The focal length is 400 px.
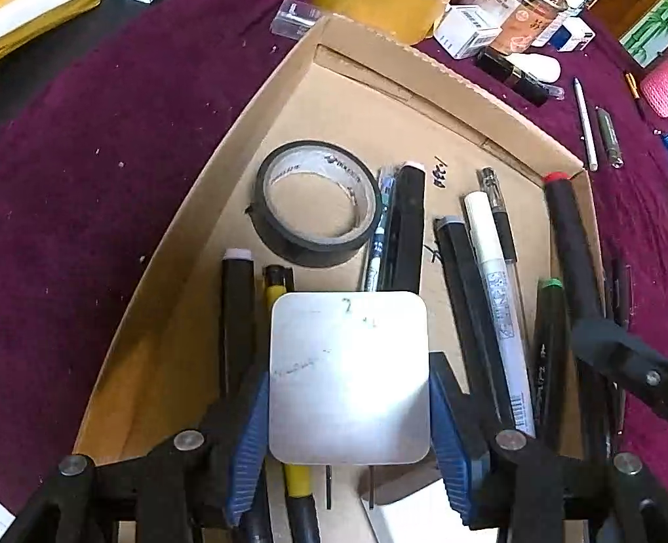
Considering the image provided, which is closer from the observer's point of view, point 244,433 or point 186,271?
point 244,433

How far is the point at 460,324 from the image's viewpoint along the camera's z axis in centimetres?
18.6

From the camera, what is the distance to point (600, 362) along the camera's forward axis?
12.1 centimetres

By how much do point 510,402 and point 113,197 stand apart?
0.677ft

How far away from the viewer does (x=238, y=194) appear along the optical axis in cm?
18.0

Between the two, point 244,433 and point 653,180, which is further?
point 653,180

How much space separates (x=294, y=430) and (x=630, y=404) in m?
0.261

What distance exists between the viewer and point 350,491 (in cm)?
14.6

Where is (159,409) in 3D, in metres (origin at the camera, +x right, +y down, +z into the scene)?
(-0.066, 0.053, 0.137)

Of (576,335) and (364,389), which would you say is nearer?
(364,389)

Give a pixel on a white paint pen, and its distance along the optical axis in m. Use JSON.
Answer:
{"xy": [500, 314], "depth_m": 0.186}

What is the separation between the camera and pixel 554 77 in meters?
0.314

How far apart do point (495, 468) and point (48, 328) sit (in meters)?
0.163

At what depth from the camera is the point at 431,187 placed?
220 mm

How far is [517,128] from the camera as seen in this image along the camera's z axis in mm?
229

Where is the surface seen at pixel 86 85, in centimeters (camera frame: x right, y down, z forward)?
(-13.8, -10.0, 17.4)

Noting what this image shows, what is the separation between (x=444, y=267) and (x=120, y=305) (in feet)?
0.498

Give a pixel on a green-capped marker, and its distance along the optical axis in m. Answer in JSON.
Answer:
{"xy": [546, 340], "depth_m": 0.199}

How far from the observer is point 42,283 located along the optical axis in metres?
0.139

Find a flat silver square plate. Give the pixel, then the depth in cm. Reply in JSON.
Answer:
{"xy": [349, 376], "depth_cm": 10.8}

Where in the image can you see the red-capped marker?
(572, 235)

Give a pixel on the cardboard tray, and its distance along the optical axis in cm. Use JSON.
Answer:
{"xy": [480, 98], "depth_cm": 22.1}

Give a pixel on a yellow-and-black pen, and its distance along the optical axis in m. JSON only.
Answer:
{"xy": [301, 511], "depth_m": 0.129}
